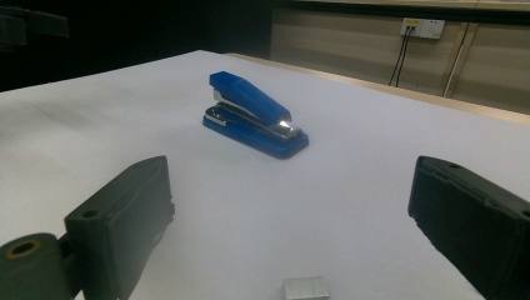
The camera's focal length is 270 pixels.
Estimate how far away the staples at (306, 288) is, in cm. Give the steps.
Actual span: about 2.5 cm
Edge pixels: (283, 288), (326, 288)
Apparent span = 326 - 283 = 43 px
Depth = focal length * actual span / apparent span = 270 * 2.5 / 43 = 15.7 cm
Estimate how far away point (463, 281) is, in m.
0.160
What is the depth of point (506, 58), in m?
1.134
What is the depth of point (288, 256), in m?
0.177
